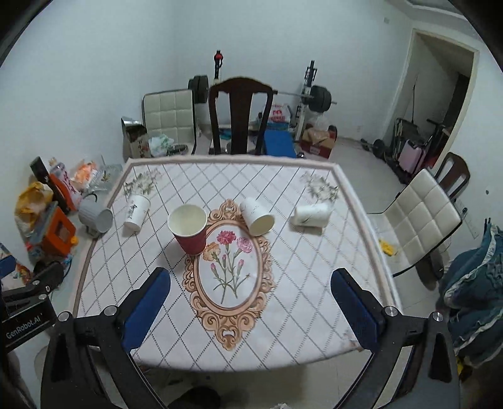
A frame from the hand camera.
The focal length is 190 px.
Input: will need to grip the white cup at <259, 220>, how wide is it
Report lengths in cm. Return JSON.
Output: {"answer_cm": 6.4}
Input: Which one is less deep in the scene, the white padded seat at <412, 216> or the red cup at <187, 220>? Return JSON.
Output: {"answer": "red cup"}
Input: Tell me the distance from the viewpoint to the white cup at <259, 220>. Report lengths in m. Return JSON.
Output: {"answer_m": 0.482}
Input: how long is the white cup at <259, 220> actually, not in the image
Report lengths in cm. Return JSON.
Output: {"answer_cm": 10.4}
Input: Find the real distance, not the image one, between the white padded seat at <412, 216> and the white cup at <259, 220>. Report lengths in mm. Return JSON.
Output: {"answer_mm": 962}
